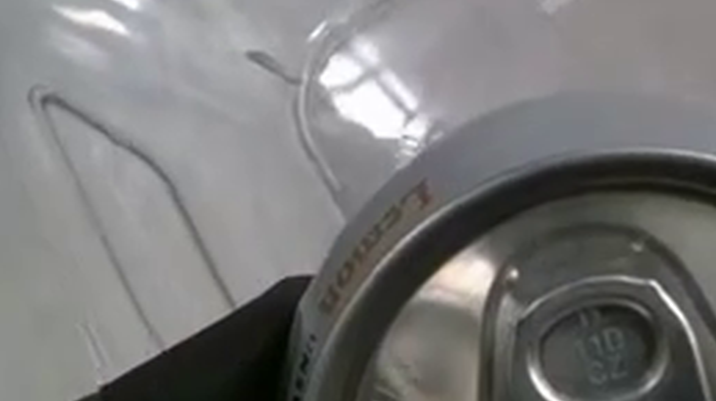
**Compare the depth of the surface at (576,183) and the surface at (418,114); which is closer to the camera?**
the surface at (576,183)

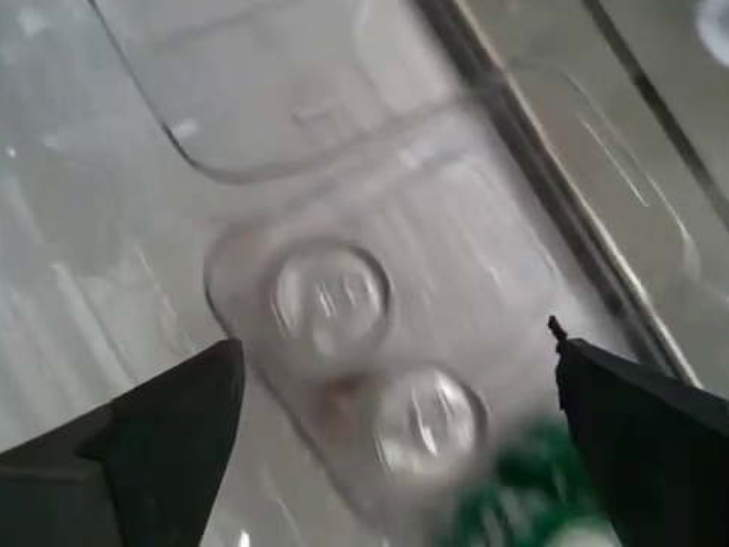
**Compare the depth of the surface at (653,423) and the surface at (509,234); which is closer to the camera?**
the surface at (653,423)

